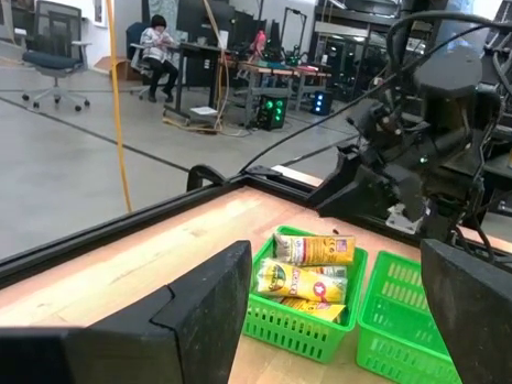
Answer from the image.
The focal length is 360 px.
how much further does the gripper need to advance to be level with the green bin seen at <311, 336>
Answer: ~156 millimeters
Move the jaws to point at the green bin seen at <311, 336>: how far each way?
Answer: 1 millimeter left / 175 millimeters down
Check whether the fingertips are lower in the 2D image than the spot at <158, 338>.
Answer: no
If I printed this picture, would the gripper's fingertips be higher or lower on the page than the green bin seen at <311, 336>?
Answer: higher
